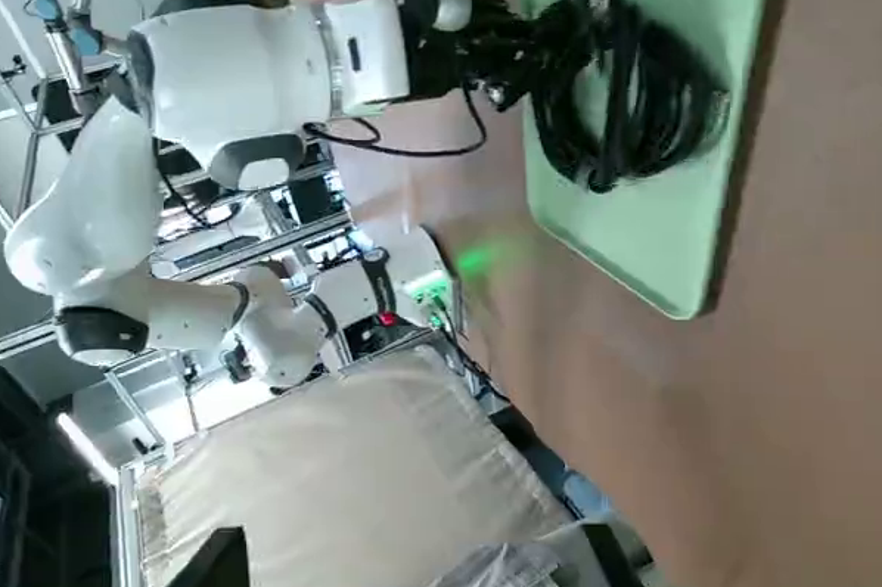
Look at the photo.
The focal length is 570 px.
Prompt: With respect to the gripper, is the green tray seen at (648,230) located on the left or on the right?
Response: Right

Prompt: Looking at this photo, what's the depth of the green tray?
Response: Approximately 52.7 centimeters

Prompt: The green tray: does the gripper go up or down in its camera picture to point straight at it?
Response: Up

